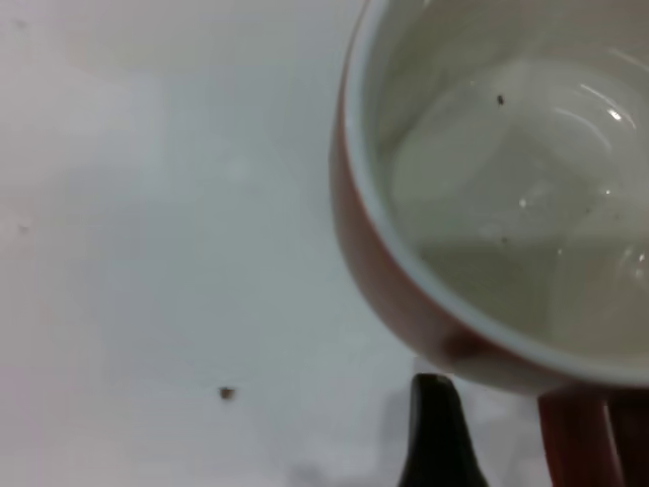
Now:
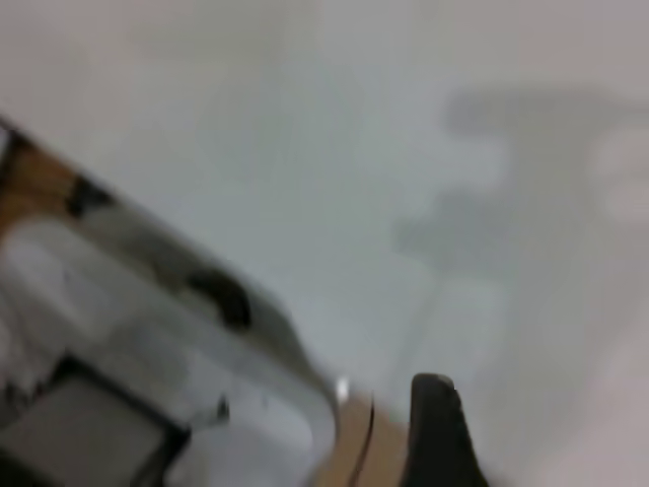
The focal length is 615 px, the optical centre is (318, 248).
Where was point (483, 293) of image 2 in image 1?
out of view
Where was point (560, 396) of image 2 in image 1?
out of view
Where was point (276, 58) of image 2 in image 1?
out of view
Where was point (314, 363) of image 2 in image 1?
out of view
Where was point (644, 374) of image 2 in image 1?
out of view
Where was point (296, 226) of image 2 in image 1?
out of view
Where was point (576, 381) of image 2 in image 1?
out of view
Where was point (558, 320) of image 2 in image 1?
out of view
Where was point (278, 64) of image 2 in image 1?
out of view
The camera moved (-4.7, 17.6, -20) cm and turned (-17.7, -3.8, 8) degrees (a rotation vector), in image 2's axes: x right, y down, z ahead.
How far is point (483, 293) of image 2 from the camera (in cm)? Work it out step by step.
In image 1: out of view, so can't triangulate
Depth by eye: about 39.8 cm
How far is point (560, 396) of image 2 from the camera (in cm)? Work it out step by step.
In image 1: out of view, so can't triangulate
Depth by eye: about 40.5 cm
